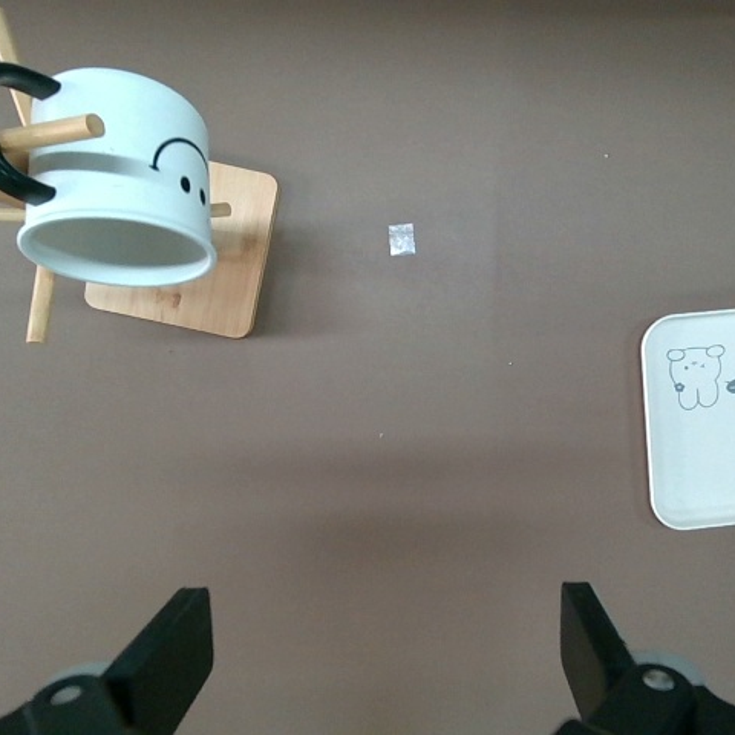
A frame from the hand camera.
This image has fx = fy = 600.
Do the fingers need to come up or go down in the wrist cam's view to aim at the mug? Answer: up
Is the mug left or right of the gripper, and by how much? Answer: 5.3 inches to the left
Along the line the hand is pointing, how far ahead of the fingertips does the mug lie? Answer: around 4.9 inches
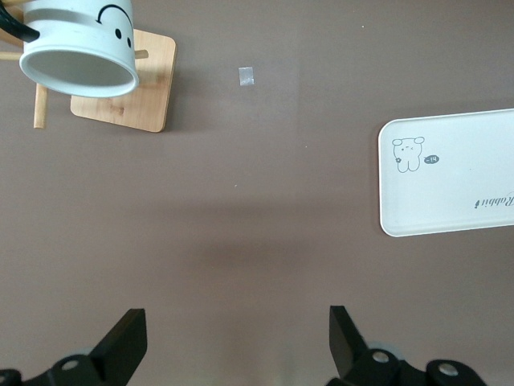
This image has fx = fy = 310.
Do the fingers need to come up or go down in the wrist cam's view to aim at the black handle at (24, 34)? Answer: up
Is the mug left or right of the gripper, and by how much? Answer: 6.6 inches to the left
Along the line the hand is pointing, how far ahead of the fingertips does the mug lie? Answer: around 6.0 inches
